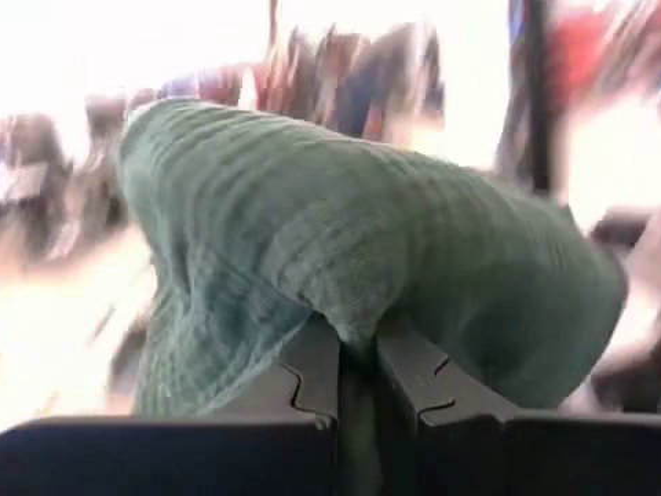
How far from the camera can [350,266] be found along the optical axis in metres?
0.095

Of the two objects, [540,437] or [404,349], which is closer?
[540,437]

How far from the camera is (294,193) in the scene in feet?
0.344

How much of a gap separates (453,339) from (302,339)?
5.2 centimetres

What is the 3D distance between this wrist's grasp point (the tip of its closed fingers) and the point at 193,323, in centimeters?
4.6

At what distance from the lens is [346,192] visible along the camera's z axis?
0.100m

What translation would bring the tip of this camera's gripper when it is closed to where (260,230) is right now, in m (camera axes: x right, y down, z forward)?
(-0.021, -0.024, -0.002)

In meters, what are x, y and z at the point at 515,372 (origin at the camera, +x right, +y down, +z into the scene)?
(0.055, 0.037, 0.136)

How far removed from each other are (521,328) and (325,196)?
0.244 ft

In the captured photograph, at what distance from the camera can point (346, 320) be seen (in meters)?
0.092

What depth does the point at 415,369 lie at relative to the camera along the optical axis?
72mm

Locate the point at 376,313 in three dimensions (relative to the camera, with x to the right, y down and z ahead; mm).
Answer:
(10, 14, 95)

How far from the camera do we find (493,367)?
132 mm

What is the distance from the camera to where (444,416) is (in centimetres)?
5.8

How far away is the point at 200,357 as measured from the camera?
4.85 inches

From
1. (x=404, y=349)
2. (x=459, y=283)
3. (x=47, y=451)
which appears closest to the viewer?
(x=47, y=451)

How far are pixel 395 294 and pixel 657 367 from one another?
0.846 metres

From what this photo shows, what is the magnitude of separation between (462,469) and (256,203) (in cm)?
7.6

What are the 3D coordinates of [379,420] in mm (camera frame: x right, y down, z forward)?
(8, 30, 78)

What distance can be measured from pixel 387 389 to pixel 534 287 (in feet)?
0.250

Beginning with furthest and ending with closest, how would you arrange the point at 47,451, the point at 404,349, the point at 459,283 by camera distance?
1. the point at 459,283
2. the point at 404,349
3. the point at 47,451

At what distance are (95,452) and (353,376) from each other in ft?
0.201

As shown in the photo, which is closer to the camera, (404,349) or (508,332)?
(404,349)

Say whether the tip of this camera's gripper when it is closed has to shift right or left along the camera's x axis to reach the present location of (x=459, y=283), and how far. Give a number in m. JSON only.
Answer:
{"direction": "right", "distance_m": 0.028}

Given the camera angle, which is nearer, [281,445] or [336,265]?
[281,445]

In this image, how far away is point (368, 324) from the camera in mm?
91
